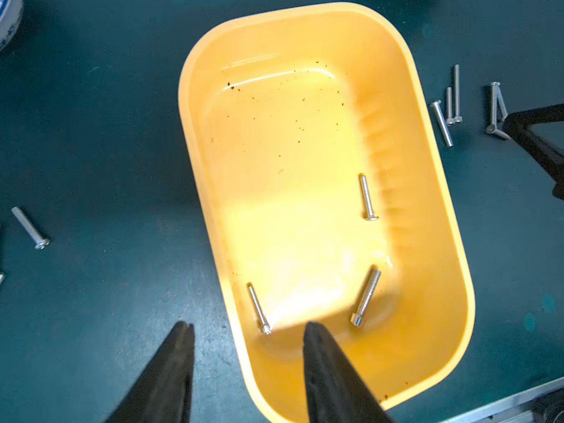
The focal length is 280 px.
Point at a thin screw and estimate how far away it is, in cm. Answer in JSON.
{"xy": [17, 211], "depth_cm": 20.2}
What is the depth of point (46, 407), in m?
0.200
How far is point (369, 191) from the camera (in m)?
0.251
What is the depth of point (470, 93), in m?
0.280
